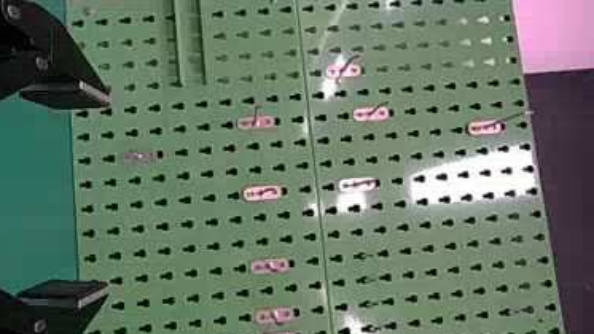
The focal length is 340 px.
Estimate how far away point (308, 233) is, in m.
0.802
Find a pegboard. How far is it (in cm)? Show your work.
Pixel: (312, 234)
Endpoints: (77, 190), (539, 190)
Apparent size = 539 − 77 = 462 px
True size ≈ 115.3 cm
Distance from the camera = focal length × true size / apparent size = 340 × 115.3 / 462 = 84.9 cm
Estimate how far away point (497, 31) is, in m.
0.882
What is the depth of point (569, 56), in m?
1.078
